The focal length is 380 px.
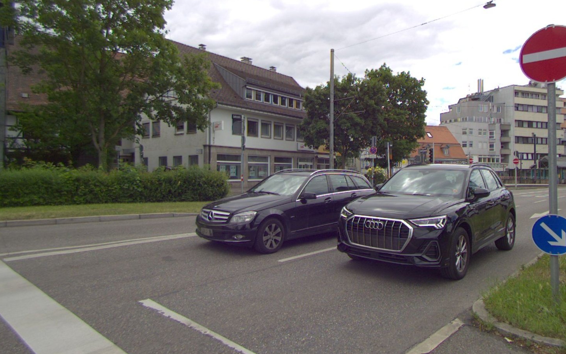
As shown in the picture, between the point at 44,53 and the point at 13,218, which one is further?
the point at 44,53

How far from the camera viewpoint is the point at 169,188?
17.7 meters

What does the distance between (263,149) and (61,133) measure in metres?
15.4

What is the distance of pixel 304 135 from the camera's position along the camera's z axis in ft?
107

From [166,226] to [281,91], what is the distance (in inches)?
1117

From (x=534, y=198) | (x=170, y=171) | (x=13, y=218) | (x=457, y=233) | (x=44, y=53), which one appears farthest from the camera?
(x=44, y=53)

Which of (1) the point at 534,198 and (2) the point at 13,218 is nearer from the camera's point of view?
(2) the point at 13,218

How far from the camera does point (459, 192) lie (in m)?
5.68

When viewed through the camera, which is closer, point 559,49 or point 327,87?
point 559,49

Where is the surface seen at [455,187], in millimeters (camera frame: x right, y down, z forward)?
(3004, 177, 6504)

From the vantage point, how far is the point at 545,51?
3946 millimetres

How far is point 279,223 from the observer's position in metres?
7.02

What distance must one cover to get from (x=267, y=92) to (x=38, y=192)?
23.0 m

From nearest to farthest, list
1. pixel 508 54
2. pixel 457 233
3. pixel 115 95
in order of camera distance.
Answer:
pixel 508 54 → pixel 457 233 → pixel 115 95

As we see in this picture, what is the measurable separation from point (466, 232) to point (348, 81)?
27.6 metres

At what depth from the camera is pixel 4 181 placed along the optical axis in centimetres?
1393

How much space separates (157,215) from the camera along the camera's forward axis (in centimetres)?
1108

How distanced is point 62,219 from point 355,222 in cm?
807

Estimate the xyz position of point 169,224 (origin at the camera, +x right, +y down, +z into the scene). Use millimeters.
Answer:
(-2775, 1116, 9682)

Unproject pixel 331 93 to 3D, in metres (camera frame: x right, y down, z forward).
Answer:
(3.92, -6.43, 30.30)

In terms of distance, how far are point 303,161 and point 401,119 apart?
1132 cm

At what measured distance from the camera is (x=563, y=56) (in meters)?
3.83

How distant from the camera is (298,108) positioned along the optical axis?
37502 millimetres
